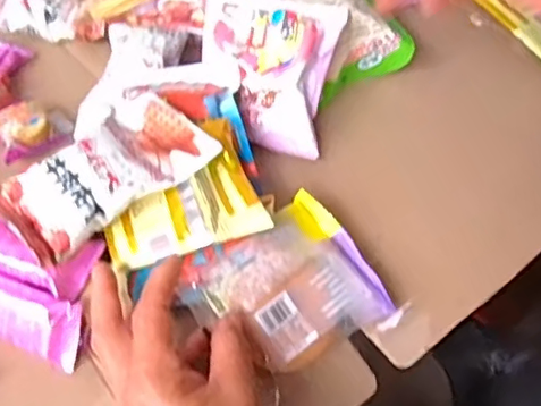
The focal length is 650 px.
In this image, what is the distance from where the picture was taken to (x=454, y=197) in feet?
1.66

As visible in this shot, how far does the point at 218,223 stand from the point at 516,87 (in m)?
0.30

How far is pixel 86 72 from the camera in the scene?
58.1 cm

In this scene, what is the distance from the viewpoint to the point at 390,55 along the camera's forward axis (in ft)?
1.80

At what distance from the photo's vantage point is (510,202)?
1.662ft

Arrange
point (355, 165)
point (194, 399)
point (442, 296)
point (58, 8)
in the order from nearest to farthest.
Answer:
1. point (194, 399)
2. point (442, 296)
3. point (355, 165)
4. point (58, 8)

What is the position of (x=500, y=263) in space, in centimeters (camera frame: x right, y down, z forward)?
(16.5, 4.4, 47.2)

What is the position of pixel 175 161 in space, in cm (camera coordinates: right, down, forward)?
(-6.4, -2.8, 43.7)

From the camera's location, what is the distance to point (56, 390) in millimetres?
416

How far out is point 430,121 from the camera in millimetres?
549

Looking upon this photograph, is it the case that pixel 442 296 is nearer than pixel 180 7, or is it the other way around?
pixel 442 296

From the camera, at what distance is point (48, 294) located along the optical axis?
402mm

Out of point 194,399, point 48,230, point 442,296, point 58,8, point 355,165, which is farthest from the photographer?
point 58,8

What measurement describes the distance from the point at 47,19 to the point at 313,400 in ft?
1.33

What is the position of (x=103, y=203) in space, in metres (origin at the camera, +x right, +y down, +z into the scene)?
(-0.104, 0.000, 0.408)

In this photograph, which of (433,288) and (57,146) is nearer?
(433,288)

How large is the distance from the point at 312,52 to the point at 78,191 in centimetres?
20.8

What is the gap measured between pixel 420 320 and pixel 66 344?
227 mm

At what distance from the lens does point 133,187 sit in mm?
415

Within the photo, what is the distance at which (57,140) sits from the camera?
0.52 metres

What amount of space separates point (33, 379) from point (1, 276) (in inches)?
2.72

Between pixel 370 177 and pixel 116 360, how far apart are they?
0.814 feet

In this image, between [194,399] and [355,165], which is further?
[355,165]
